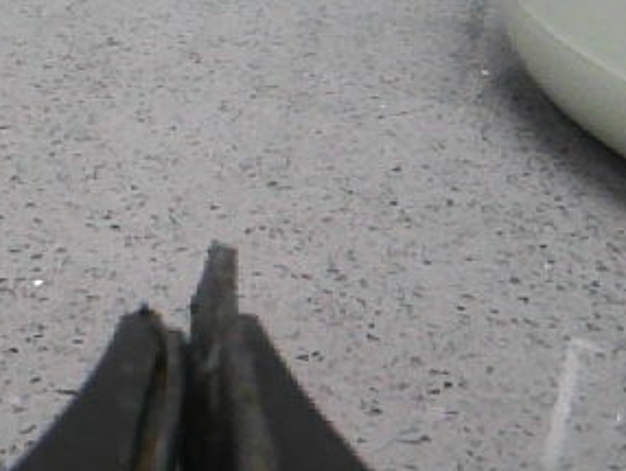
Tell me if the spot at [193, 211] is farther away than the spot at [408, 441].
Yep.
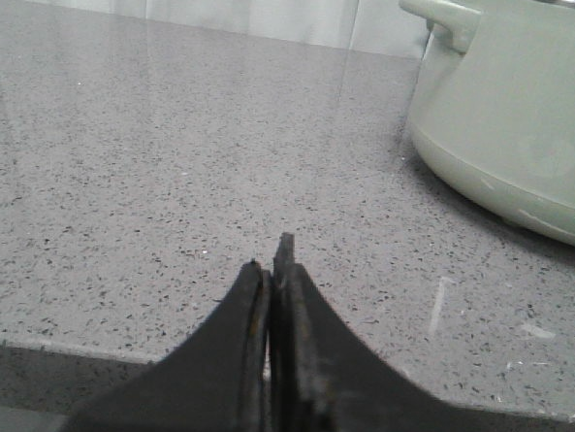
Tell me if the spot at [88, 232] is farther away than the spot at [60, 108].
Nope.
